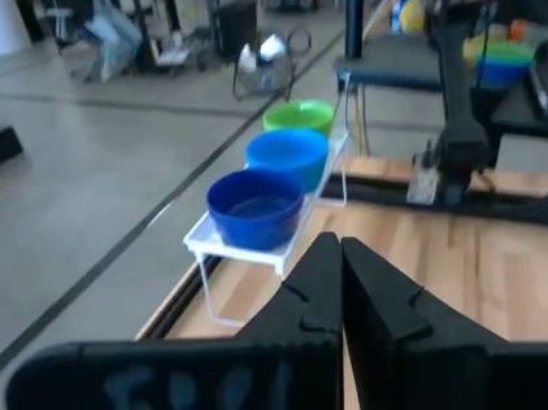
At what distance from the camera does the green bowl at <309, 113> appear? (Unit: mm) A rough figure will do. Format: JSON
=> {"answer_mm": 756}
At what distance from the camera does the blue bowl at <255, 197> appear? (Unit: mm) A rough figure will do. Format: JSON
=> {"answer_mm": 573}
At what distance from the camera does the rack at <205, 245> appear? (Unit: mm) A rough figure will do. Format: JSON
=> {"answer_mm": 511}
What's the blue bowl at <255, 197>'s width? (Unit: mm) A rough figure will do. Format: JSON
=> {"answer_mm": 113}
